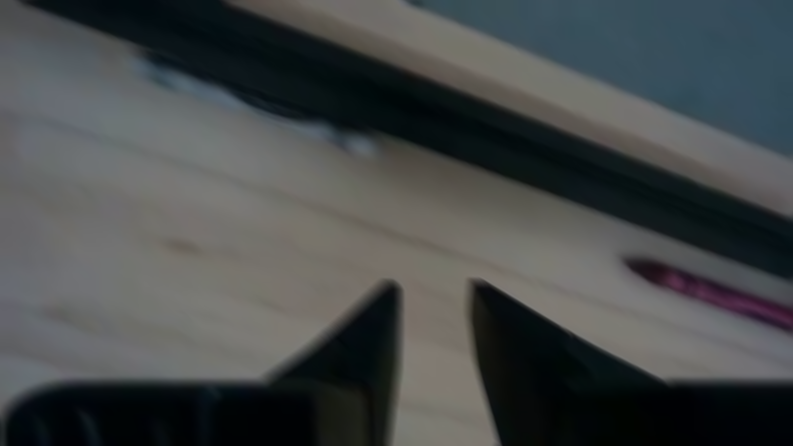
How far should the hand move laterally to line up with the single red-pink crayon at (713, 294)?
right by 113 millimetres
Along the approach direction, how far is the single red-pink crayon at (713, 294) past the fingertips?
about 43 millimetres
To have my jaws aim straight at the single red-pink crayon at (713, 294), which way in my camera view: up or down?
down
